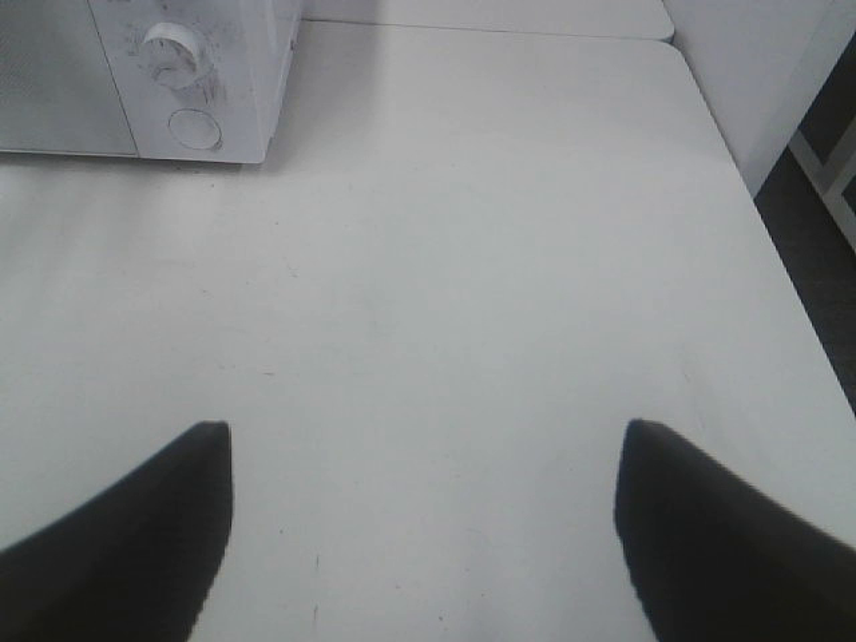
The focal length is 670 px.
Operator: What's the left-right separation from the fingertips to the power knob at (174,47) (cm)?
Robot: Left 14.9 centimeters.
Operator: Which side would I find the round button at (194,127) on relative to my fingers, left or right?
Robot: Left.
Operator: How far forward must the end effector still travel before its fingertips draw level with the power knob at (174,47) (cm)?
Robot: 34.5 centimeters.
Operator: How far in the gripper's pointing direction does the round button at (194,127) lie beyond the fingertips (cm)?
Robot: 39.5 centimeters.
